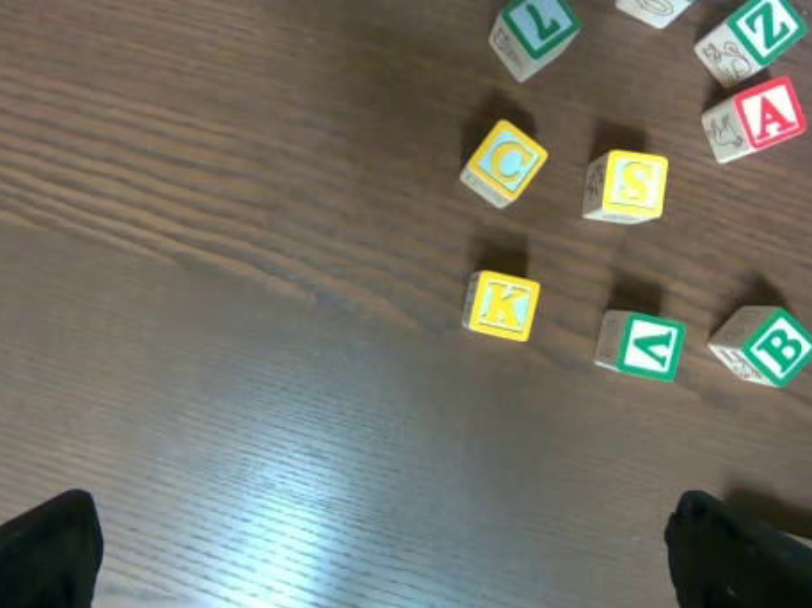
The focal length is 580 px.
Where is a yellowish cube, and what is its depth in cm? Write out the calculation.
Position in the image: (503, 294)
Edge pixels: (468, 298), (534, 313)
Size in pixels = sqrt((534 - 468)**2 + (313 - 298)**2) = 68 px
Real size ~ 3.3 cm
Distance = focal length * real size / size in pixels = 580 * 3.3 / 68 = 28.1 cm
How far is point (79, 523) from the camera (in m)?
0.093
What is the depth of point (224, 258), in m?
0.315
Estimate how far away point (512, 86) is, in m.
0.310
